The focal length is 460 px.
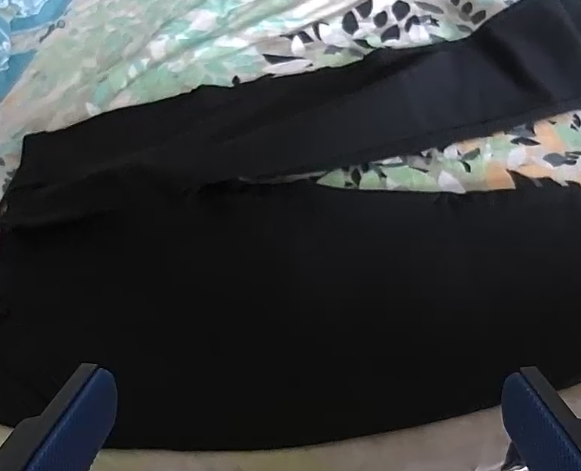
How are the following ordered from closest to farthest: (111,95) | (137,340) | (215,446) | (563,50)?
(215,446)
(137,340)
(563,50)
(111,95)

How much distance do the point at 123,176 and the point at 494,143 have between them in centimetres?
35.8

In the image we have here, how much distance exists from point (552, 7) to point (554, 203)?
11.12 inches

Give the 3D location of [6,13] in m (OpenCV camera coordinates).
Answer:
(-0.569, -0.440, 0.724)

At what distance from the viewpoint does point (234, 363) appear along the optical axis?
1.048ft

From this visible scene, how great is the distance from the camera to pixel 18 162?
523mm

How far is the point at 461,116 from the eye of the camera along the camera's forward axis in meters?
0.443

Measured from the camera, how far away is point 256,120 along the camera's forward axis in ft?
1.562

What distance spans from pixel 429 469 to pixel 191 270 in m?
0.235

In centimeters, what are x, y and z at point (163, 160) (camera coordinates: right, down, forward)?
(-11.8, -6.9, 41.7)

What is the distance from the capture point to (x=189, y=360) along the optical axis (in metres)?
0.324

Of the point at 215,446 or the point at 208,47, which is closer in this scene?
the point at 215,446

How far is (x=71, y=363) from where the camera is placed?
0.331 meters

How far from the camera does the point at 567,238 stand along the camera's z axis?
1.107ft

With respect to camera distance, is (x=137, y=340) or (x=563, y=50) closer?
(x=137, y=340)

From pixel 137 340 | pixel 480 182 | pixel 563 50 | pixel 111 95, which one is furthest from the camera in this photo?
pixel 111 95

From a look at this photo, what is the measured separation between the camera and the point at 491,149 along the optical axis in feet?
1.373

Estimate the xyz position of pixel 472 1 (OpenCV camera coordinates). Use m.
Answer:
(0.266, -0.347, 0.589)

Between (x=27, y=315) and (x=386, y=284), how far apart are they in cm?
30.9

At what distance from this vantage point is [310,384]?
0.998 feet

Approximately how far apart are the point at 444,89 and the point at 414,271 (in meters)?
0.234

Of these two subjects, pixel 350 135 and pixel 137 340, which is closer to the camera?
pixel 137 340

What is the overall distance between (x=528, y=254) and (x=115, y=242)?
349 mm
